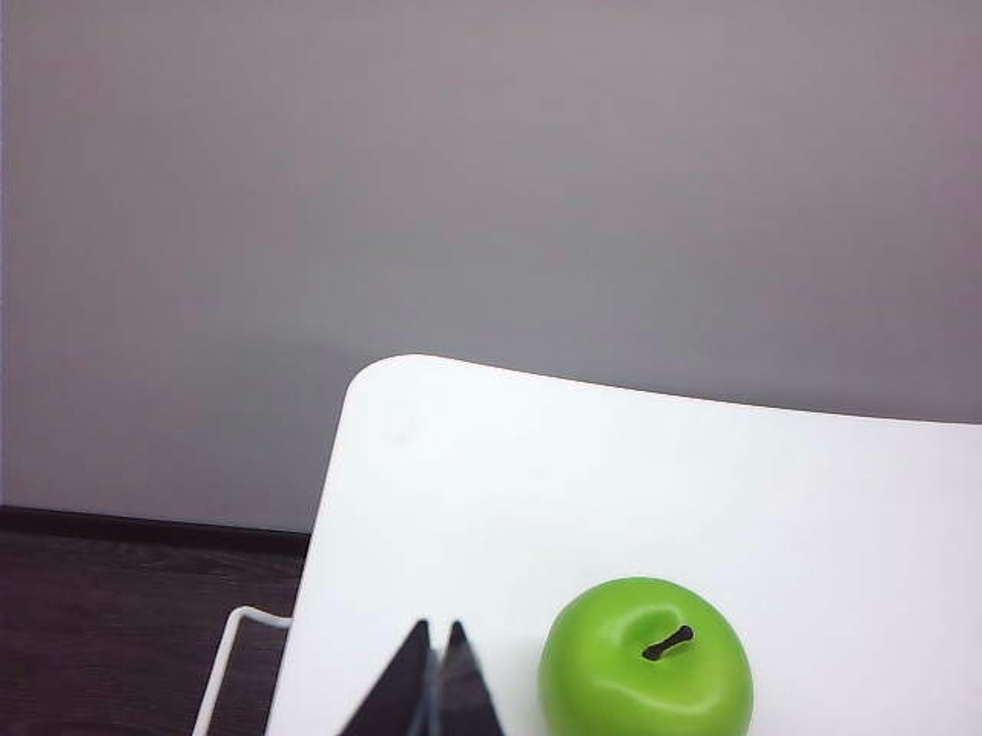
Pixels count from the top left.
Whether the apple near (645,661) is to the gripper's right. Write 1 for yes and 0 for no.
1

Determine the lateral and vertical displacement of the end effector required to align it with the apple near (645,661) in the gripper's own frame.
0.059 m right, 0.134 m down

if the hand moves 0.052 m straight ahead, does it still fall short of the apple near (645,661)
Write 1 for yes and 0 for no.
1

